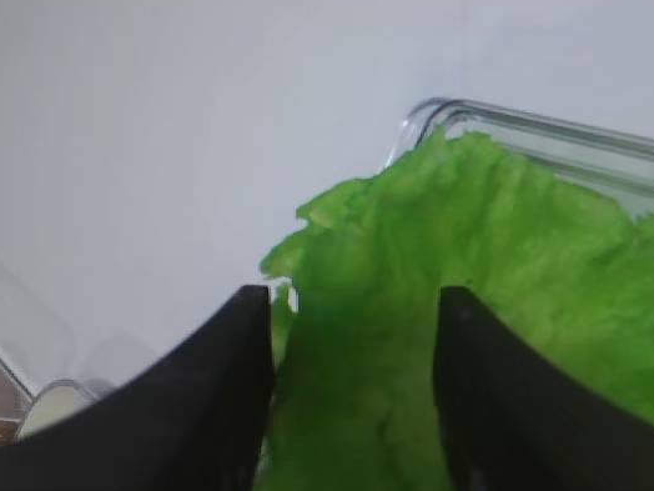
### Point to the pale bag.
not found

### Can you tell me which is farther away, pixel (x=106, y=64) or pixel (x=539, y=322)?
pixel (x=106, y=64)

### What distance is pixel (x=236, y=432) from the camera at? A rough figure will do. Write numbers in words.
ten centimetres

